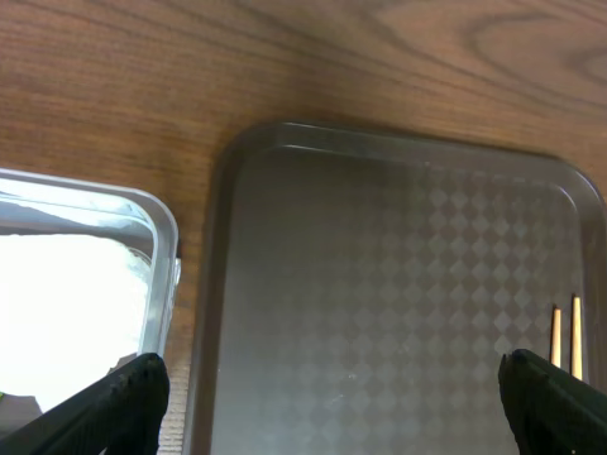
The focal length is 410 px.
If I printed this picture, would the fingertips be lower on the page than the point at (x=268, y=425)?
Nope
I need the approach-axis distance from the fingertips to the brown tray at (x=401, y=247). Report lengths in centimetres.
18.1 centimetres
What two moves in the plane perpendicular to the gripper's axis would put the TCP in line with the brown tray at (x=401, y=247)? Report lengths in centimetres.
Right by 4.6 centimetres, down by 6.6 centimetres
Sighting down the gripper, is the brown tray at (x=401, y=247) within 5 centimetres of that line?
Nope
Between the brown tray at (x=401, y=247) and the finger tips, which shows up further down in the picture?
The finger tips
